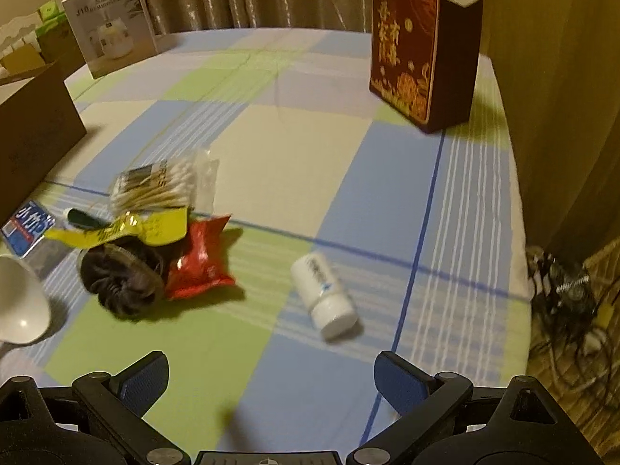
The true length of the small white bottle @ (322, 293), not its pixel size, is 5 cm.
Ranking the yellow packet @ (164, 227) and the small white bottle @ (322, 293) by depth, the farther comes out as the yellow packet.
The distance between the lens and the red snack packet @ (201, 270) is 23 cm.
